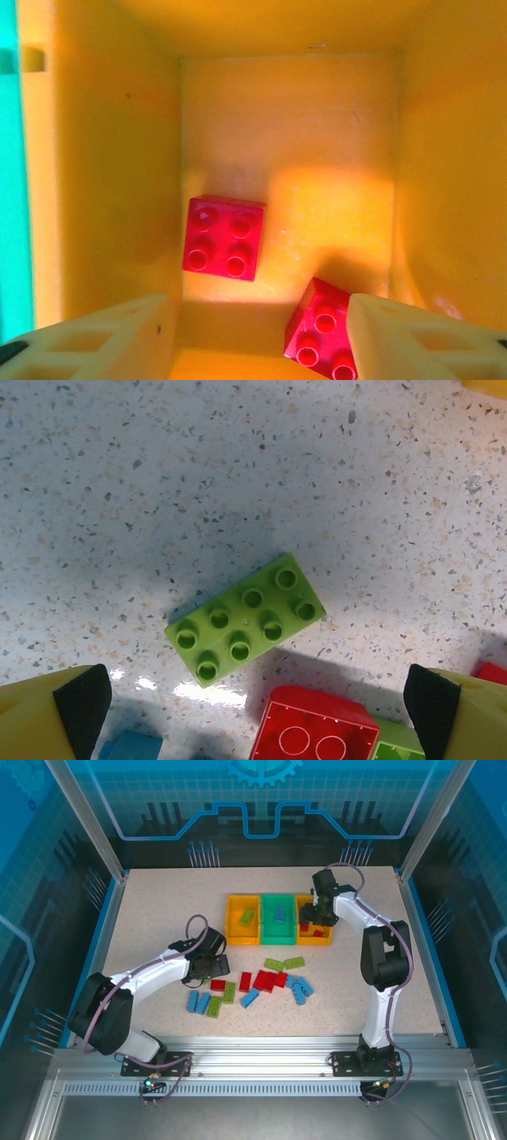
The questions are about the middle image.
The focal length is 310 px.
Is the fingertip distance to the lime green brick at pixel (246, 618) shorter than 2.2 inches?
yes
